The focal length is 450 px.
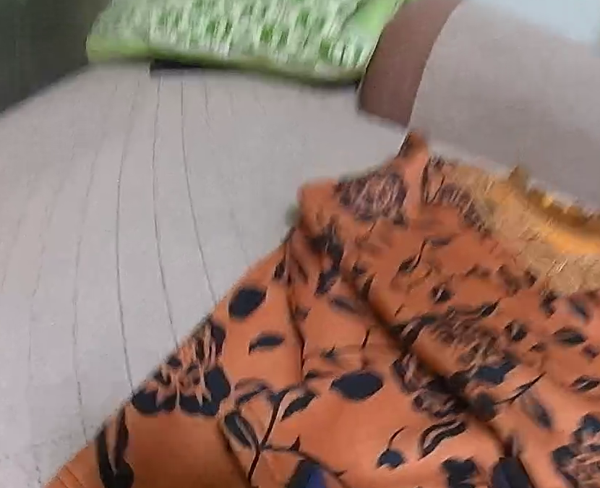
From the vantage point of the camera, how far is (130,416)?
21.8 cm

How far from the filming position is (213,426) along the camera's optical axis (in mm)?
216

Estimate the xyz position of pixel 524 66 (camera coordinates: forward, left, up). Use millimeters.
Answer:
(566, -307, 282)

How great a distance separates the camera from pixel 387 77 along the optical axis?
622 millimetres

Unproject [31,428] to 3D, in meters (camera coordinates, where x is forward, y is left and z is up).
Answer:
(0.210, 0.164, -0.091)

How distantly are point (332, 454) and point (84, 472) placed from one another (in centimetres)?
13.2

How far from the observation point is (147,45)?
65.7 centimetres

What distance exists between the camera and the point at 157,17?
65.3 cm

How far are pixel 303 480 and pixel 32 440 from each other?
0.639ft

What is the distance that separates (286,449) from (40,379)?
6.47 inches

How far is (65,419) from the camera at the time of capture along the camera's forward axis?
0.217 m

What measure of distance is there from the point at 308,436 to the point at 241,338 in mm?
77

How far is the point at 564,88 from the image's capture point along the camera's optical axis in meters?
0.550

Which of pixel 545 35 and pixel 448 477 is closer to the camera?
pixel 448 477

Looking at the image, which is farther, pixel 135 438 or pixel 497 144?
pixel 497 144

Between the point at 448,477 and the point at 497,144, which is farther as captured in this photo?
the point at 497,144

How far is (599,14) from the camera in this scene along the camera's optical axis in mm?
656

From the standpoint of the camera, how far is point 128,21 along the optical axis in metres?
0.671

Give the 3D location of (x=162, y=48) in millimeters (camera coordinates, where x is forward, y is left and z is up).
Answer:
(658, 236, 325)

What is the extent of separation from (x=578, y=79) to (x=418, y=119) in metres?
0.255

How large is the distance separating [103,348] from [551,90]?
25.04 inches
